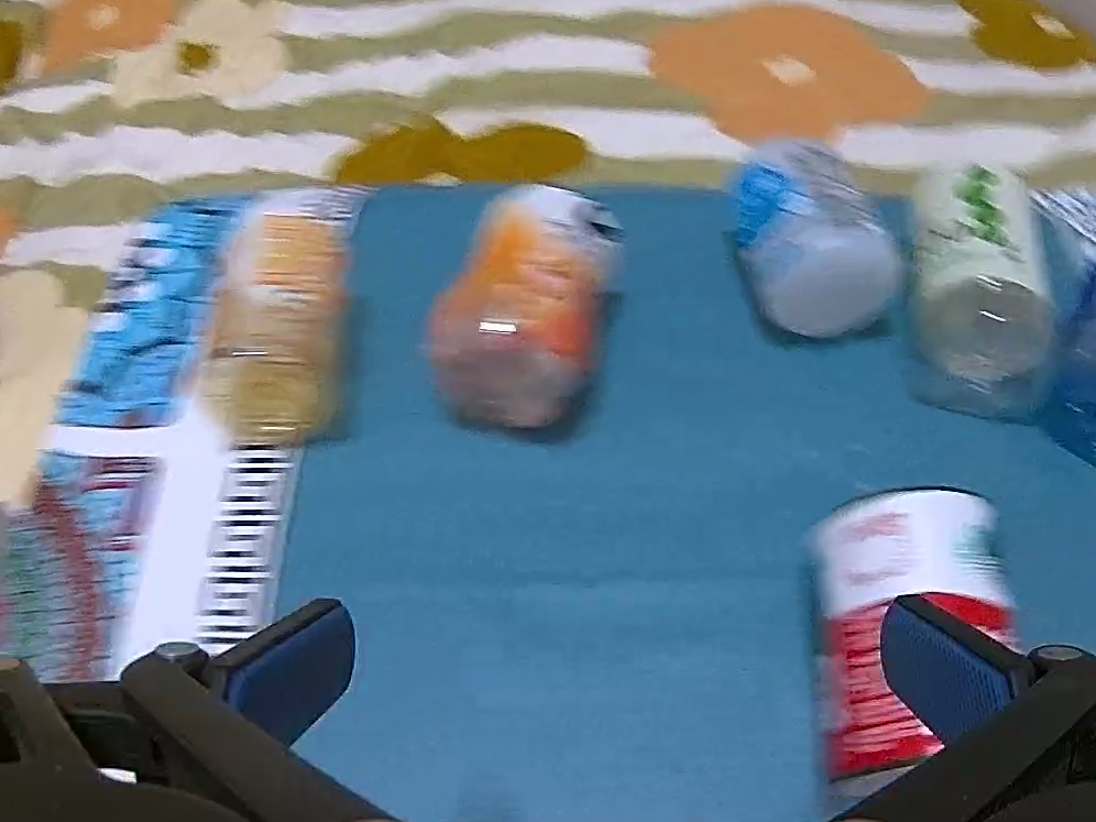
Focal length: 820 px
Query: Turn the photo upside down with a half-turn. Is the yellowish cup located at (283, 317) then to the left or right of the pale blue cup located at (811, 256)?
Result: Right.
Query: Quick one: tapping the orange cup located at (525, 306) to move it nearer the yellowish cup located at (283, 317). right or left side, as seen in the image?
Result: Right.
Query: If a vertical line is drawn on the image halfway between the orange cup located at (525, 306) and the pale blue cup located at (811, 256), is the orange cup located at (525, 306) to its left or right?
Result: Left.
